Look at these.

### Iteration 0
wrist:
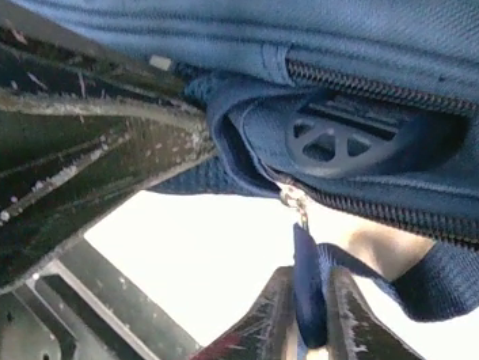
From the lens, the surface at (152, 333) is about 29.5 centimetres away.
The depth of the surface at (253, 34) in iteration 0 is 14.6 centimetres.

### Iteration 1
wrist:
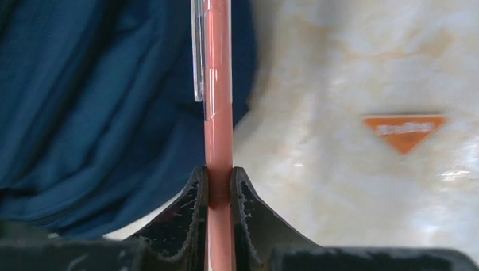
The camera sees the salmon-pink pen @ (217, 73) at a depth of 13.3 centimetres.
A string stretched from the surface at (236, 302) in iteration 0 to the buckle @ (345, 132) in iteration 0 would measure 13.4 centimetres.
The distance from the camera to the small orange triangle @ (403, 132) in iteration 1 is 21.9 centimetres.
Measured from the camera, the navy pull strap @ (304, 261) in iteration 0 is 13.5 centimetres away.
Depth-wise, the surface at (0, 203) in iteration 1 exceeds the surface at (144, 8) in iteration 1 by 8.8 centimetres.
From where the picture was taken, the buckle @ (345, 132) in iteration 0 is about 13.4 centimetres away.
